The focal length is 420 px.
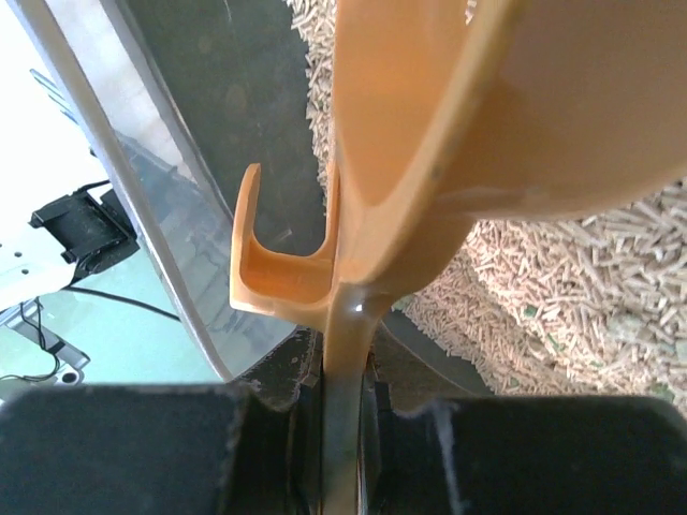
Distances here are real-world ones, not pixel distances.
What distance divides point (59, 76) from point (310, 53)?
8.6cm

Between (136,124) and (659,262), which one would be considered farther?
(136,124)

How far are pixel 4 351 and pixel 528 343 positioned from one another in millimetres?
960

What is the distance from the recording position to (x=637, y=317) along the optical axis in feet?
0.374

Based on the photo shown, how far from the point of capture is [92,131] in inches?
4.29

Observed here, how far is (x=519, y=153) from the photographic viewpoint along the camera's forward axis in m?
0.063

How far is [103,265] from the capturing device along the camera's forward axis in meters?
0.472

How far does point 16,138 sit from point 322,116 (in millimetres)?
710

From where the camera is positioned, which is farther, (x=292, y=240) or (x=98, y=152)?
(x=292, y=240)

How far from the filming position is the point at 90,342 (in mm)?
905

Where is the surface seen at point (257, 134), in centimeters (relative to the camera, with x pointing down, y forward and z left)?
(-4.9, 16.7, 3.6)

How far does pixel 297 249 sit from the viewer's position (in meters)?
0.228

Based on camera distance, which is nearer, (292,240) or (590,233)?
(590,233)

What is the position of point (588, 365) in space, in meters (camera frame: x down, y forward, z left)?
(0.037, 0.142, -0.083)

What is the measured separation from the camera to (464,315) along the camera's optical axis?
20.0 cm

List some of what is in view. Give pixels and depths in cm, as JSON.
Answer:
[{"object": "orange scoop", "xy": [483, 140], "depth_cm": 6.2}]

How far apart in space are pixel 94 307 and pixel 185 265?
857 millimetres

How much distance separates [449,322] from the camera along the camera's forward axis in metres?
0.220
